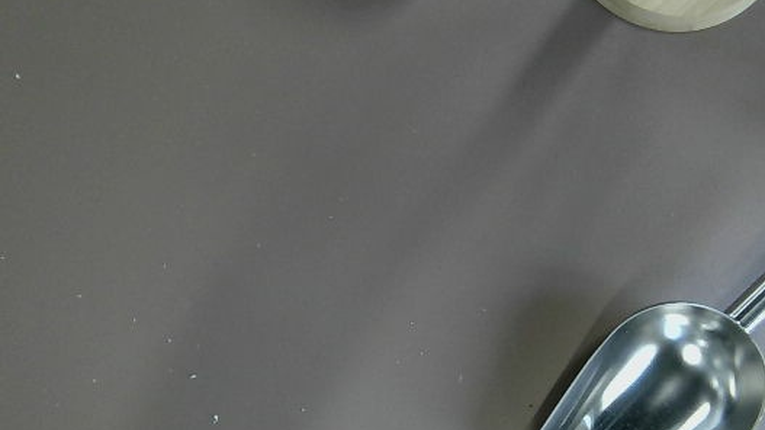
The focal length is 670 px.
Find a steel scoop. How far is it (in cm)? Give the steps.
Position in the image: (669, 394)
Endpoints: (668, 303), (757, 422)
Apparent span = sqrt((757 - 668)**2 + (422 - 303)**2) = 149 px
Physical span ~ 8.2 cm
Depth = focal length * physical span / apparent span = 670 * 8.2 / 149 = 36.9 cm
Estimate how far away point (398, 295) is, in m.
0.395
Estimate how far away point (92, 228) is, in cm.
37.8
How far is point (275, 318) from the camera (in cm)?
38.7
